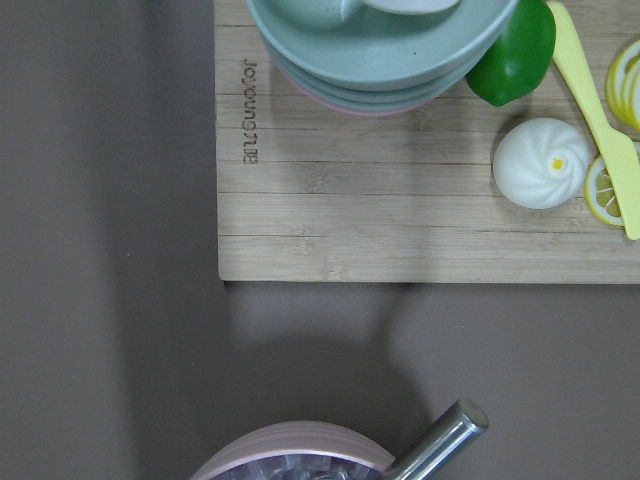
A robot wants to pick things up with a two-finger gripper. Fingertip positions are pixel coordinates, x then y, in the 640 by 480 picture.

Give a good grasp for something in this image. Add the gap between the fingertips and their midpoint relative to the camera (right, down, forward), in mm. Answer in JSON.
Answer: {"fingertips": [[532, 221], [533, 105]], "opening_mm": 79, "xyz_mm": [144, -51, 315]}

